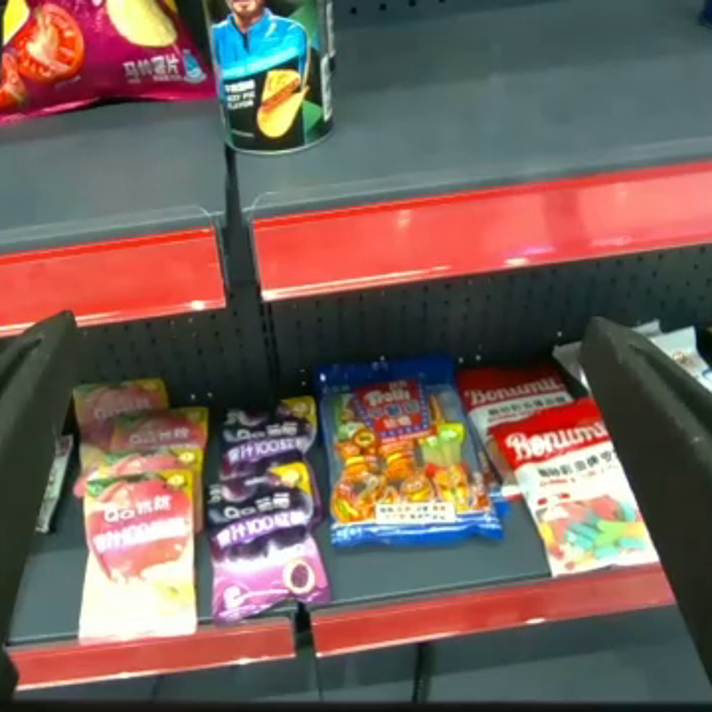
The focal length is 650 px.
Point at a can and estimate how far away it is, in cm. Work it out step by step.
Pixel: (271, 32)
Edge pixels: (216, 77), (331, 77)
Span in pixels = 331 − 216 = 115 px
Physical span ≈ 6.5 cm
Distance from the camera = focal length × physical span / span in pixels = 650 × 6.5 / 115 = 36.7 cm
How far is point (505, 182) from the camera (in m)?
0.32
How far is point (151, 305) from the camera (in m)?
0.33
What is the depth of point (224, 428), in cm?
74.6
